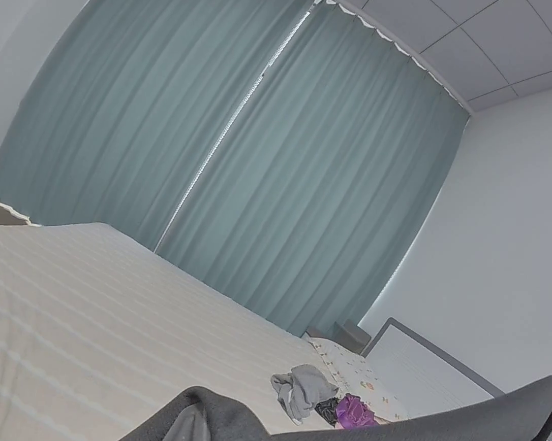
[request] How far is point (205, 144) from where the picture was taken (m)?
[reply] Point (205, 144) sits about 1.784 meters away.
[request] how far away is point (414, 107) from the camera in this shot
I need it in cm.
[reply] I'd estimate 214.2 centimeters.
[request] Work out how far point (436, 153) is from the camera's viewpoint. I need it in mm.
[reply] 2193 millimeters from the camera.
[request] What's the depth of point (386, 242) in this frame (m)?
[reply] Estimated at 2.108 meters.
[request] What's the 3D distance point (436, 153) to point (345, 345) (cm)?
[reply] roughly 177.2 centimeters
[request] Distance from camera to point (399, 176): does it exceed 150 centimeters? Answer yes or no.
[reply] yes
